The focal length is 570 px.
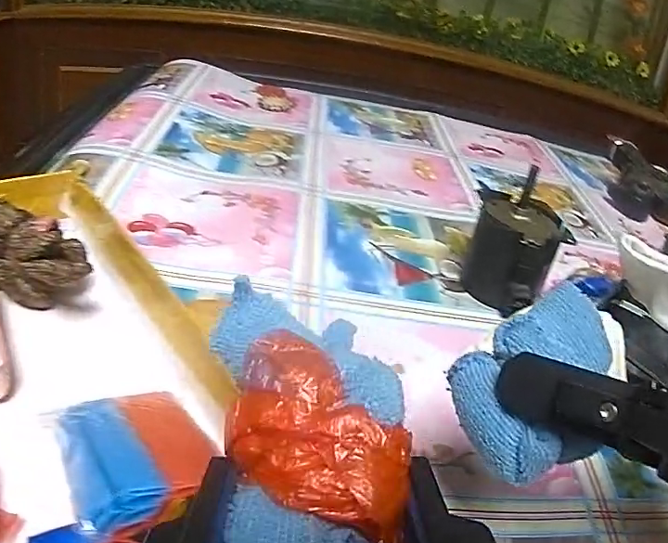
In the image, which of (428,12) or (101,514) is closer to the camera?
(101,514)

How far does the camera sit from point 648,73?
4.524 feet

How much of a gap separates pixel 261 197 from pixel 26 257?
0.713 feet

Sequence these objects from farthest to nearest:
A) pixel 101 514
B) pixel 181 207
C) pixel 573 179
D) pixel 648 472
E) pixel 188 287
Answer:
pixel 573 179 → pixel 181 207 → pixel 188 287 → pixel 648 472 → pixel 101 514

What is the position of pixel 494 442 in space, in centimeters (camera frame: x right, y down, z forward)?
(4.9, 5.2, 16.5)

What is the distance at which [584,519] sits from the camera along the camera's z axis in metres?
0.234

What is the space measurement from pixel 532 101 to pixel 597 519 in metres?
1.321

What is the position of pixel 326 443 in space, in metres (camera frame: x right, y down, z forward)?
(-0.001, 0.032, 0.102)

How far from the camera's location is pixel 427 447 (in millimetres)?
260

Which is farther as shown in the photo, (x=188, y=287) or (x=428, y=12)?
(x=428, y=12)

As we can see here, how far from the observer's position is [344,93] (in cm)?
74.2

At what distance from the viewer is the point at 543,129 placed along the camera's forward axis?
803mm

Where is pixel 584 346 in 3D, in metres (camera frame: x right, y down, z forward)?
(0.081, 0.023, 0.170)

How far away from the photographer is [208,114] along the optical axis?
57.0 cm

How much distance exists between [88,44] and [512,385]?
1.425 m

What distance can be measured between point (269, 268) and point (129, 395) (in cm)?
15.4

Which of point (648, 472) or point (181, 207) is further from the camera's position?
point (181, 207)

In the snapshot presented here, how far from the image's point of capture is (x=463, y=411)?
0.577 feet

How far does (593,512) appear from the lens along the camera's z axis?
238 mm

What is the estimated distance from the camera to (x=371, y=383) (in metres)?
0.114

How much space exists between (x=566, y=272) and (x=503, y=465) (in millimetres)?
311

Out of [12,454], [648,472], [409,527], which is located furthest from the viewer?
[648,472]

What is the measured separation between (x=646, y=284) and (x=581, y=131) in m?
1.267
